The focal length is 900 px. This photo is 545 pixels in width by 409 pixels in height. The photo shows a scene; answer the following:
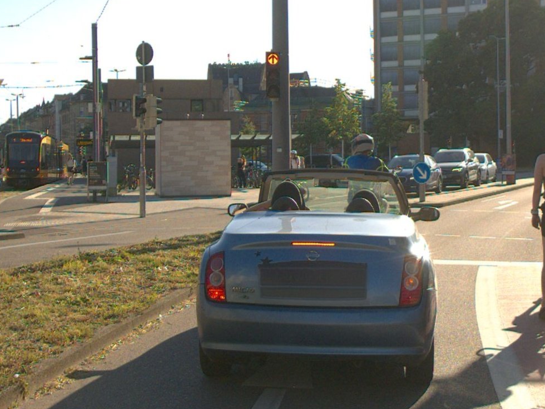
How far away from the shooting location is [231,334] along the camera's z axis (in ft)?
19.2

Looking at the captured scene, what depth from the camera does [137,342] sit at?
7505 millimetres

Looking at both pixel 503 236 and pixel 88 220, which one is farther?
pixel 88 220

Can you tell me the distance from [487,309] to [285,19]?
8.49 metres

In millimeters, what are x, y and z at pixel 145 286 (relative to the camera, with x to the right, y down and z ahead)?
(-1367, 839, 9811)

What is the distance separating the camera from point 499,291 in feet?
33.7

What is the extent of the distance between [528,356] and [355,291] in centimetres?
199

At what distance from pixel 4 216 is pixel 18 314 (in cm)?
1816

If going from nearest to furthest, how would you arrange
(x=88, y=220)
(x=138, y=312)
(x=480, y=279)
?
(x=138, y=312) → (x=480, y=279) → (x=88, y=220)

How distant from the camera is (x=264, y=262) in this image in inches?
233

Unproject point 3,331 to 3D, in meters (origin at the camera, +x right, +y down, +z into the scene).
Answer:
(-2.14, 0.96, 7.28)

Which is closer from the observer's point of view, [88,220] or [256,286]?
[256,286]

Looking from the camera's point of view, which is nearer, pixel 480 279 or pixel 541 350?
pixel 541 350

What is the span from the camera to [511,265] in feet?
41.4

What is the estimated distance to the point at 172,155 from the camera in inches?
1358

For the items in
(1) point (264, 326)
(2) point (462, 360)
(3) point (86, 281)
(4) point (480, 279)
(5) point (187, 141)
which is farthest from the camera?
(5) point (187, 141)

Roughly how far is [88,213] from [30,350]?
19534 millimetres

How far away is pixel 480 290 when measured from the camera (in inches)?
411

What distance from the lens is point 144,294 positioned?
9.30 metres

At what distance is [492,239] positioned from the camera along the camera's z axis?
16.5 m

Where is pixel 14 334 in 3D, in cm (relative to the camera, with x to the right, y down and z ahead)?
(-202, 97, 719)

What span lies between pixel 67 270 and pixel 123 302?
7.48 ft

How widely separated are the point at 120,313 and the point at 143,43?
1740 cm
